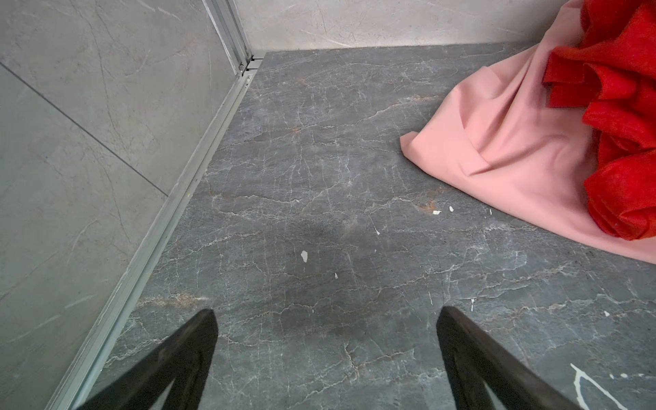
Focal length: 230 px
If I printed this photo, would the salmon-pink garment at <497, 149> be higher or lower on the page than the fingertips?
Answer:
Higher.
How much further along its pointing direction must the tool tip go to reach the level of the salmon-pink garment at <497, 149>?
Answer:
Around 151mm.
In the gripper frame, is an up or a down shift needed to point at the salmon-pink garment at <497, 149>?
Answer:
Up.
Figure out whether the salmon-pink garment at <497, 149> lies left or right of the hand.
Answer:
Right.
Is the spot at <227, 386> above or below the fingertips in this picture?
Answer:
Below.
